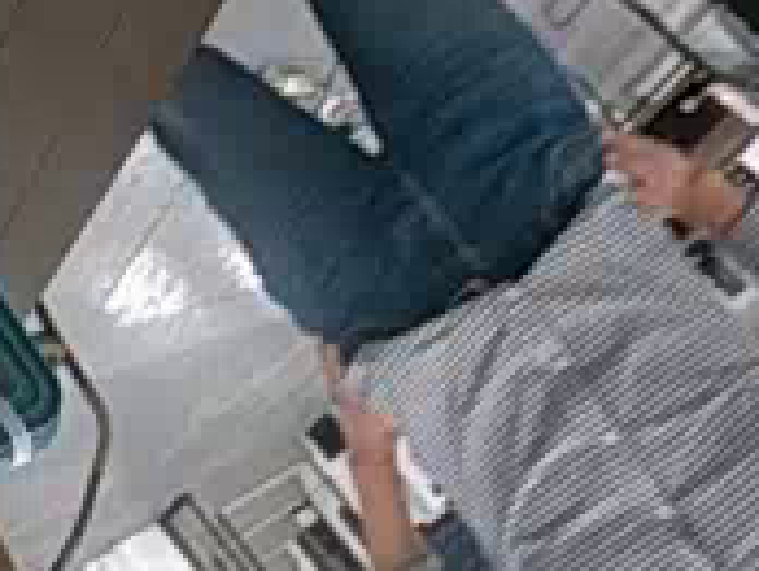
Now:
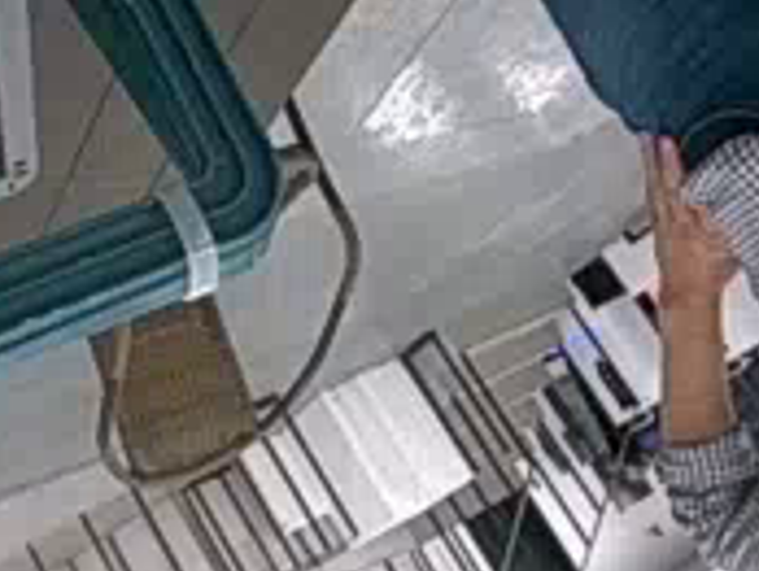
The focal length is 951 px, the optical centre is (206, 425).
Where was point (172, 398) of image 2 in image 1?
out of view
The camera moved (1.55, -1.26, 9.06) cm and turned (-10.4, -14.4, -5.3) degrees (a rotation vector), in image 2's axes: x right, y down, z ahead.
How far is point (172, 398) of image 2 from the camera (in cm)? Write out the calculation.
Match in image 1: out of view, so can't triangulate
Depth ≈ 186.0 cm
